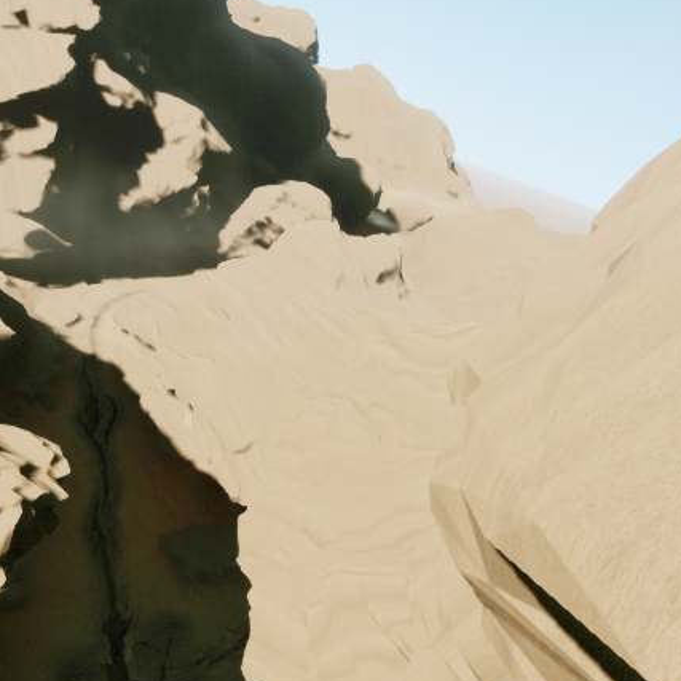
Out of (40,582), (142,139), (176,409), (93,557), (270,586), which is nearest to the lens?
(270,586)

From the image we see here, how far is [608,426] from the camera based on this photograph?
226 cm

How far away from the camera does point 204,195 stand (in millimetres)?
63222

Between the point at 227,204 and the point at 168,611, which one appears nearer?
the point at 168,611

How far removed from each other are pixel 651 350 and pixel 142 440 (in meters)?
43.0

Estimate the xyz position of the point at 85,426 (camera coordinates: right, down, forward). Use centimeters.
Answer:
(-1869, 647, 4088)

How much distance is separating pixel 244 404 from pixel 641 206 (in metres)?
35.0

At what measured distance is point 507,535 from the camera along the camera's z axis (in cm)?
276

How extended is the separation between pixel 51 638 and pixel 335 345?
81.2 feet

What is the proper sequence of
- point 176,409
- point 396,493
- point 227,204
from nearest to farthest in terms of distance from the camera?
1. point 396,493
2. point 176,409
3. point 227,204

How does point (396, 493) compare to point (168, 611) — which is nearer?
point (396, 493)

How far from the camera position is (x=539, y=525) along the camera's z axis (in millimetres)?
2356

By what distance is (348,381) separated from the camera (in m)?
19.6

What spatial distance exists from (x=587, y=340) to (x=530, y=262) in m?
69.4

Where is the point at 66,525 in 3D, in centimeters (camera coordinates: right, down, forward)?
(-1712, 1179, 3490)

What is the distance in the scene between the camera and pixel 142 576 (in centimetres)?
3442

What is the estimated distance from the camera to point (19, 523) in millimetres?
16263

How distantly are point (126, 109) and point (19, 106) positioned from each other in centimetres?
1004

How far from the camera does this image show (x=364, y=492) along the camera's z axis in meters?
15.9

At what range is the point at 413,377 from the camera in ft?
58.5

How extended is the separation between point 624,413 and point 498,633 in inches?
113

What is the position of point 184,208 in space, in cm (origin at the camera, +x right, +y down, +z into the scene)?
(-1742, -1510, 6146)

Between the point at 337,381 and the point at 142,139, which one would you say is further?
the point at 142,139
